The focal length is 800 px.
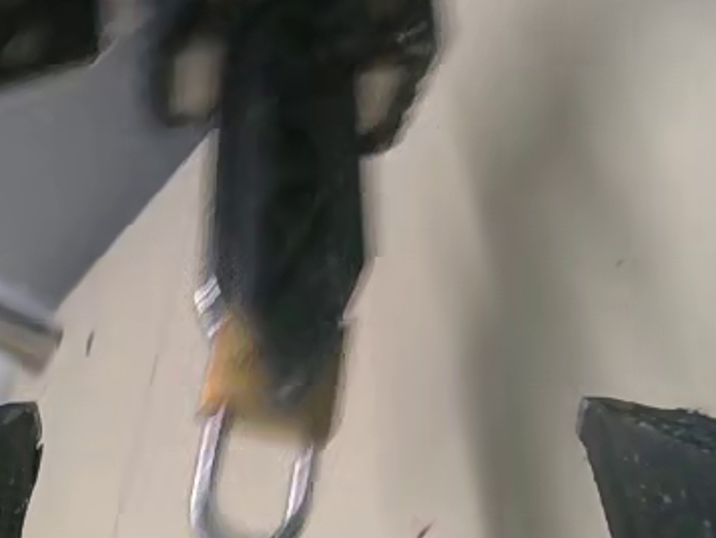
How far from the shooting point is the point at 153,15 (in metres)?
0.162

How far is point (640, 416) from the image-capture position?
9.2 centimetres

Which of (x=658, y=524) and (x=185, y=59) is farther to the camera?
(x=185, y=59)

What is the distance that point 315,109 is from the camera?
5.55 inches

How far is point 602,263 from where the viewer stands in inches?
8.62

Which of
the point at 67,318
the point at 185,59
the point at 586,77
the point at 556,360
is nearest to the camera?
the point at 185,59

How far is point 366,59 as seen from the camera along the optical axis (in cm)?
15.7

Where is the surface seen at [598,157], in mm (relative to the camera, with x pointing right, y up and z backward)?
(69, 32, -246)

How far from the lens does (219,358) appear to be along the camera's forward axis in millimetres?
130

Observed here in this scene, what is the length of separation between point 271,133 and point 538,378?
11.0cm

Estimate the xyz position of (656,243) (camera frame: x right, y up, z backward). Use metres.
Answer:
(0.073, 0.006, -0.208)

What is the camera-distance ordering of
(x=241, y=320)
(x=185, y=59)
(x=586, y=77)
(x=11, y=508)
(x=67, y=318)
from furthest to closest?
1. (x=67, y=318)
2. (x=586, y=77)
3. (x=185, y=59)
4. (x=241, y=320)
5. (x=11, y=508)

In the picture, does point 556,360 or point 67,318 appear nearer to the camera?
point 556,360

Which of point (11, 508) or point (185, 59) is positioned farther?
point (185, 59)

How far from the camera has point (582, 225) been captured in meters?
0.234

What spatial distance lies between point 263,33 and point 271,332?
57mm

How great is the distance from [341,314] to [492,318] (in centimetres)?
11.6

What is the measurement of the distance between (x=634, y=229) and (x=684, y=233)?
0.050 ft

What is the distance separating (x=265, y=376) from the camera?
127mm

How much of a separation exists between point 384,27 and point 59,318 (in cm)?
65.7

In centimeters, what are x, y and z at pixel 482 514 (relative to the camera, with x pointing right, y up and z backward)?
(3.1, -6.2, -19.8)

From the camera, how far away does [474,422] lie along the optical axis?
0.721ft

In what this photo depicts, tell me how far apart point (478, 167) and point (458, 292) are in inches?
2.17
